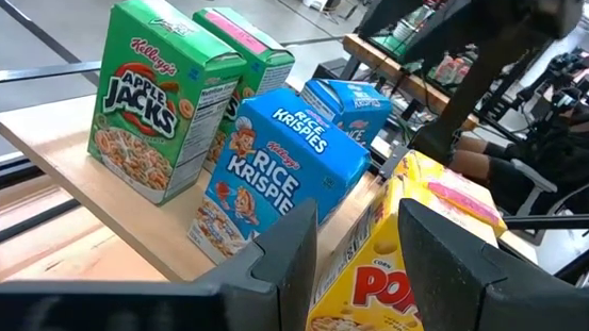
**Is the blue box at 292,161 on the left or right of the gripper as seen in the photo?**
left

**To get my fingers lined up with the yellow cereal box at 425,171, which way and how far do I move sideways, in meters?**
right 0.050 meters

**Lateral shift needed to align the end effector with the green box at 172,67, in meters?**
left 0.107 meters

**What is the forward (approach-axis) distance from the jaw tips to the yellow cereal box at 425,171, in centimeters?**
about 10.9 centimeters

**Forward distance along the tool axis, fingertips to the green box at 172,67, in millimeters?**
about 116 millimeters

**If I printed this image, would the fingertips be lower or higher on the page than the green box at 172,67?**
lower

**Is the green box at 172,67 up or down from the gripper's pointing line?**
up

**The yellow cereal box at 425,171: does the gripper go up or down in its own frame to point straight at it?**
down

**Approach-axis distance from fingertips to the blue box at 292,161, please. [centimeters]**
about 7.9 centimeters

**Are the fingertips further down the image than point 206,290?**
no

